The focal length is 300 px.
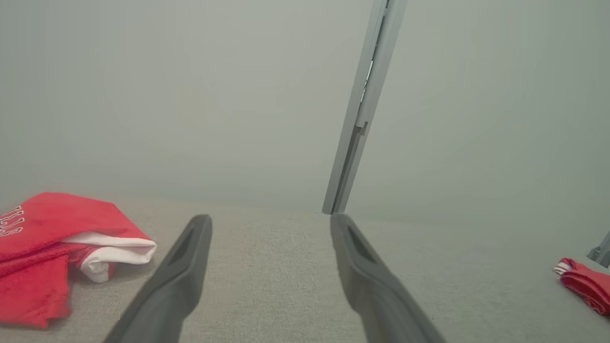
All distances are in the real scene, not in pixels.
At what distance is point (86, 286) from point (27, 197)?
0.657m

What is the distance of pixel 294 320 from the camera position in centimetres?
27.4

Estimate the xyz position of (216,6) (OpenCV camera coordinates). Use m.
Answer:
(-0.192, -0.357, 0.646)

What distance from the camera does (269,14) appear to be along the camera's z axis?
0.675 metres

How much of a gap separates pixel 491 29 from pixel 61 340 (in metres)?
0.973

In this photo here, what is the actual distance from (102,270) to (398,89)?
0.744 metres

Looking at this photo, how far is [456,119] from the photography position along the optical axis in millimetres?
838

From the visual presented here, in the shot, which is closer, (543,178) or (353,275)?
(353,275)

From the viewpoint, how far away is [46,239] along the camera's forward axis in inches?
9.33

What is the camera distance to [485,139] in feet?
2.844

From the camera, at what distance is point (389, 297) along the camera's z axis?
0.231 ft

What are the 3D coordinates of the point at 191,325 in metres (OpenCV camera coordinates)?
(-0.095, 0.129, 0.241)

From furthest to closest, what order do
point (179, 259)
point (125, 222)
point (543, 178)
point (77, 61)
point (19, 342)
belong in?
point (543, 178) > point (77, 61) > point (125, 222) > point (19, 342) > point (179, 259)

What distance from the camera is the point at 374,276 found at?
0.076 metres

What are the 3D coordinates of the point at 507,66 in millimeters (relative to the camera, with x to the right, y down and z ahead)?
(509, -265, 805)

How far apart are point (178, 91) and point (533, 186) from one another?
1.016 meters

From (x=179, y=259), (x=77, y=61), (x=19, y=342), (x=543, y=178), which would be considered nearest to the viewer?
(x=179, y=259)

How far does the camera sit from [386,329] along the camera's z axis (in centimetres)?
6.4

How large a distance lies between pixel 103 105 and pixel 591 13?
1.206 m

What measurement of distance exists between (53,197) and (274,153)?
531 millimetres

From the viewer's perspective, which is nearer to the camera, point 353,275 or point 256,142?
point 353,275

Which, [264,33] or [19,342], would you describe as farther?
[264,33]

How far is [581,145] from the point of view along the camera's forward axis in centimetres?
90.3
